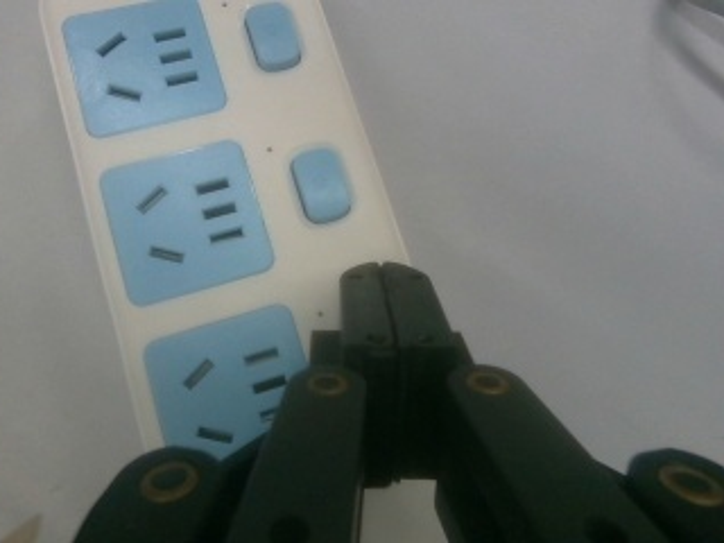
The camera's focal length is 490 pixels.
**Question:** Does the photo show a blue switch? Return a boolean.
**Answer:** True

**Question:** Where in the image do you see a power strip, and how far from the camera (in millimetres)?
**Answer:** 197,204, 113 mm

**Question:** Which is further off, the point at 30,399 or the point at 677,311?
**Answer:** The point at 677,311.

